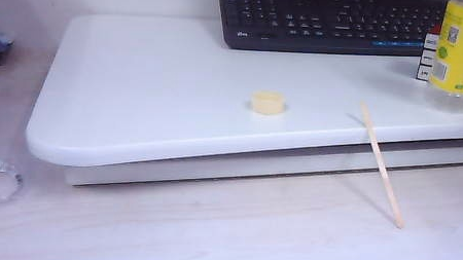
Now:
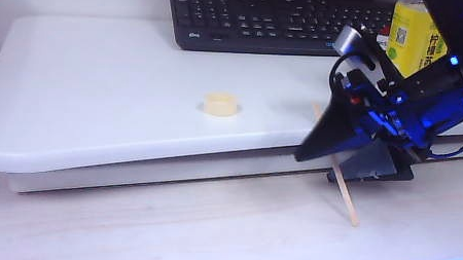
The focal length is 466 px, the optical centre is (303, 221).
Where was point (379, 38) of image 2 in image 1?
[428, 37]
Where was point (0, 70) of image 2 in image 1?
[58, 67]
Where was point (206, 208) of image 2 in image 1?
[251, 205]
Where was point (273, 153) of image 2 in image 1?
[318, 152]
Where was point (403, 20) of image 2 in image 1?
[455, 18]
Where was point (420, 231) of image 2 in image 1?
out of view
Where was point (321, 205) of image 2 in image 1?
[365, 205]
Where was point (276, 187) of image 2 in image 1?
[320, 186]
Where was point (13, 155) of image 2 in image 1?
[71, 149]
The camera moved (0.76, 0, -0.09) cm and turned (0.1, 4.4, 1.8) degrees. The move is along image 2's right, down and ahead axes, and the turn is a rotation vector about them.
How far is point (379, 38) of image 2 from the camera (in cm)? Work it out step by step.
Match in image 1: (428, 37)
Lens distortion: small
With the camera's turn undone = (428, 37) rotated by (-0.1, -4.4, -1.8) degrees = (385, 38)
Shift in x = 385 - 379 = 6 px, too small to triangulate
Depth by eye: about 59.8 cm
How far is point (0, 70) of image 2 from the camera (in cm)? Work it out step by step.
Match in image 1: (58, 67)
Lens distortion: small
With the camera's turn undone = (58, 67) rotated by (-0.1, -4.4, -1.8) degrees = (5, 70)
Shift in x = 5 - 0 = 5 px, too small to triangulate
Depth by eye: about 50.2 cm
